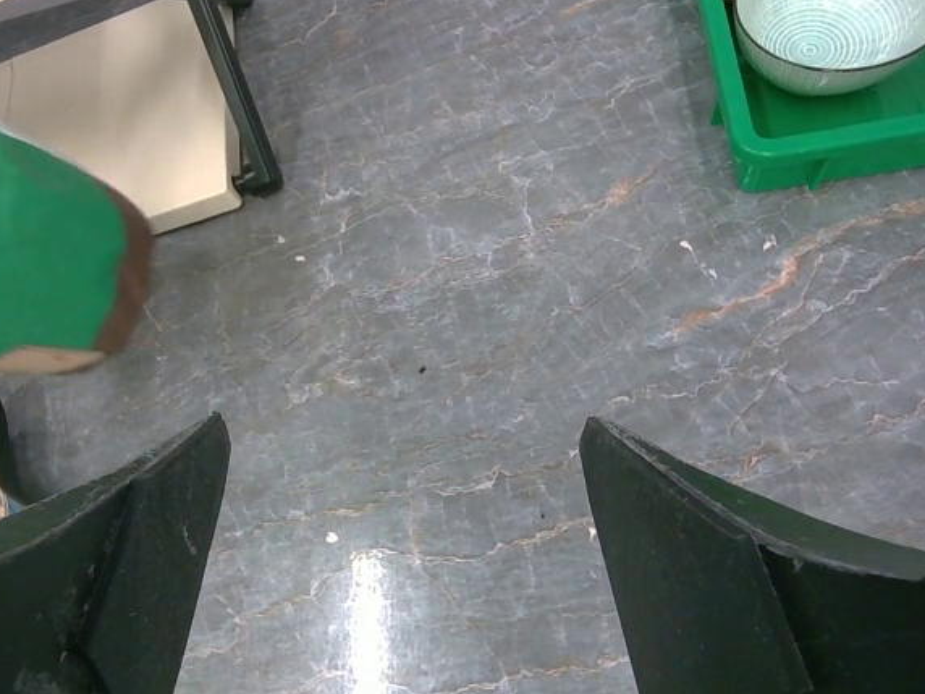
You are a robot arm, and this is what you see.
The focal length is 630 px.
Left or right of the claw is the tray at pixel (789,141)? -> I'm going with right.
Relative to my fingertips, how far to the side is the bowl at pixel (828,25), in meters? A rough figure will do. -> For the bowl at pixel (828,25): 0.27 m right.
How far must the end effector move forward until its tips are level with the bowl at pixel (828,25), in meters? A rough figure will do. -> About 0.33 m along the axis.
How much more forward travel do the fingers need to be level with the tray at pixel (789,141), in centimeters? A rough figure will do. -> About 22 cm along the axis.
